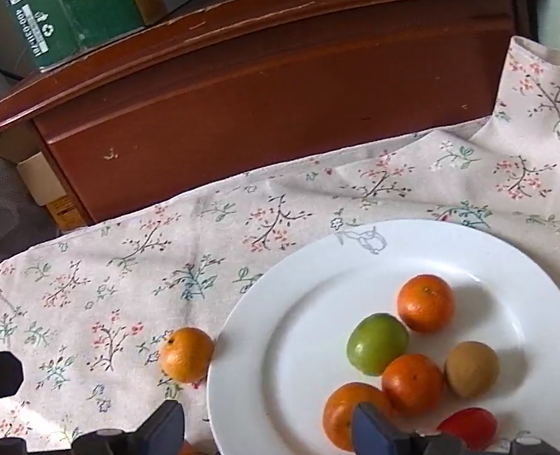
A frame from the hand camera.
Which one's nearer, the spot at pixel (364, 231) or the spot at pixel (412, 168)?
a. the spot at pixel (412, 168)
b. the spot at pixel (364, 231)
b. the spot at pixel (364, 231)
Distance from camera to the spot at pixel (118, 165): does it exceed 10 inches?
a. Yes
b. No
a. Yes
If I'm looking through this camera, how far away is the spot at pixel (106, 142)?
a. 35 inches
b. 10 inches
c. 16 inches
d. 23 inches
c. 16 inches
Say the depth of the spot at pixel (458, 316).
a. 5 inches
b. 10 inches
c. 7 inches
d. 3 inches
b. 10 inches
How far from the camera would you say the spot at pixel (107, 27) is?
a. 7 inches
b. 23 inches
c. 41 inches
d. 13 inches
d. 13 inches
